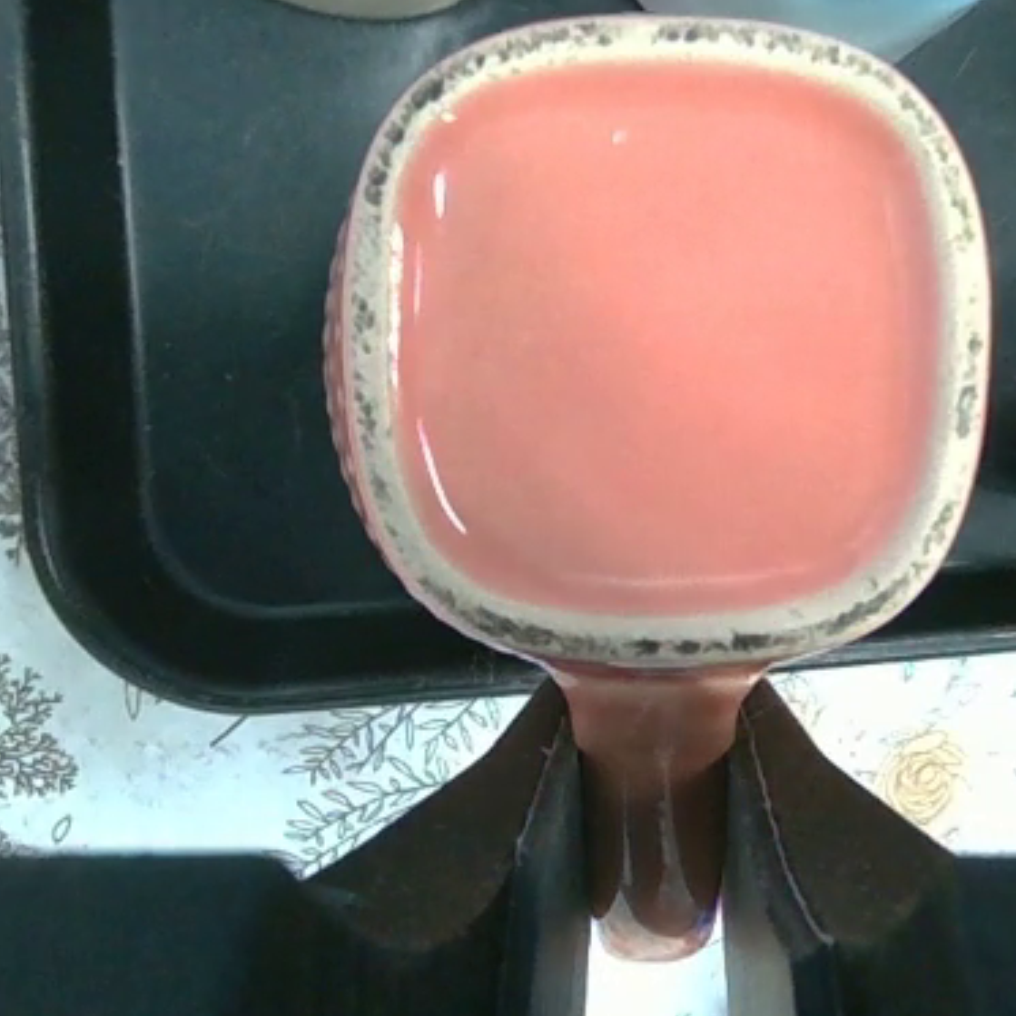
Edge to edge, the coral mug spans five centimetres.
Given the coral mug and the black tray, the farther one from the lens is the black tray.
